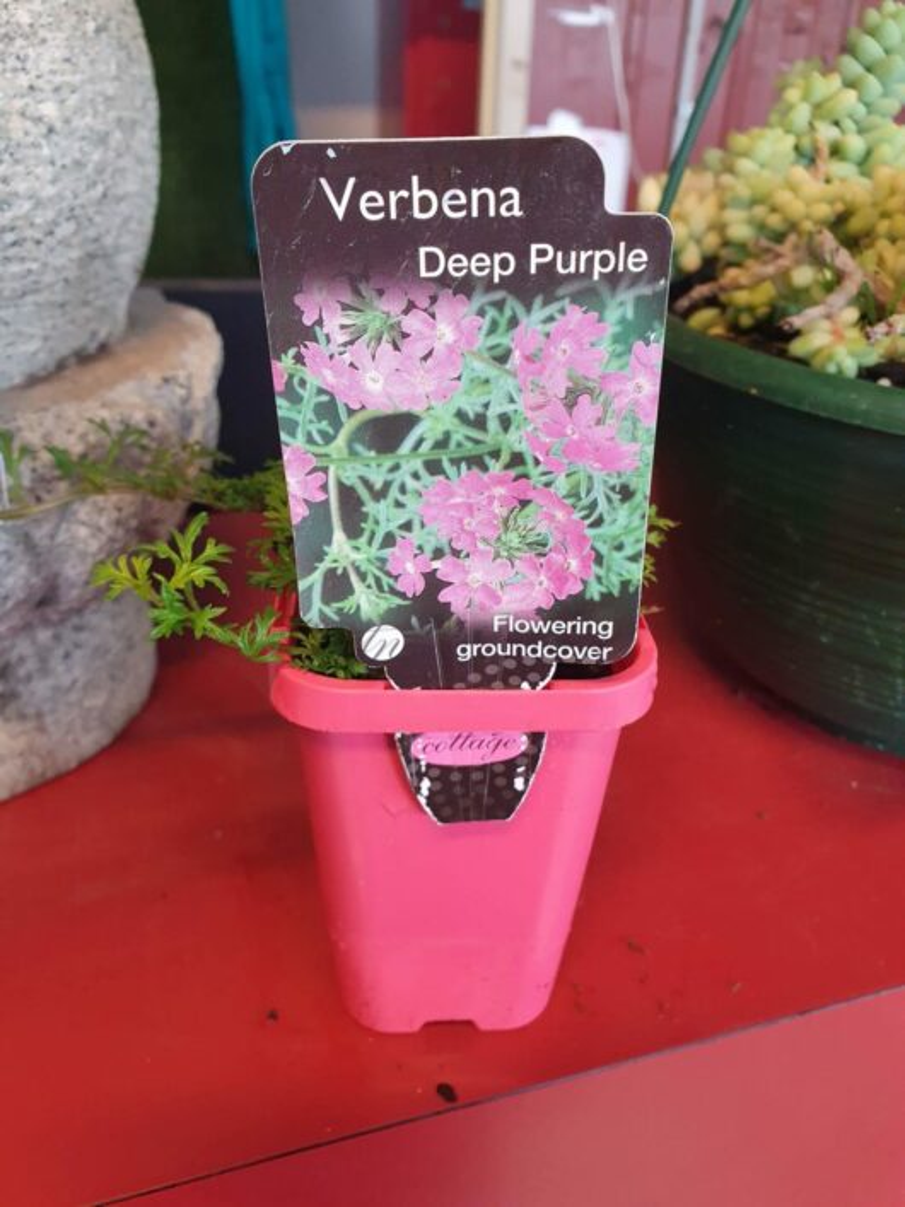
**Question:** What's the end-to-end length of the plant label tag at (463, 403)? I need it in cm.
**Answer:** 11.8 cm

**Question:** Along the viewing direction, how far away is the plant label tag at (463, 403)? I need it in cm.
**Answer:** 29.0 cm

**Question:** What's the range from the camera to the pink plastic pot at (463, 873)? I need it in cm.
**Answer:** 32.6 cm

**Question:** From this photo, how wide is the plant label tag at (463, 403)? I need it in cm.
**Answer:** 6.7 cm

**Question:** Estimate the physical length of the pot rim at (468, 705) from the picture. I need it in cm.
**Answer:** 7.1 cm

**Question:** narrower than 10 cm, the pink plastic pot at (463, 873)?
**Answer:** yes

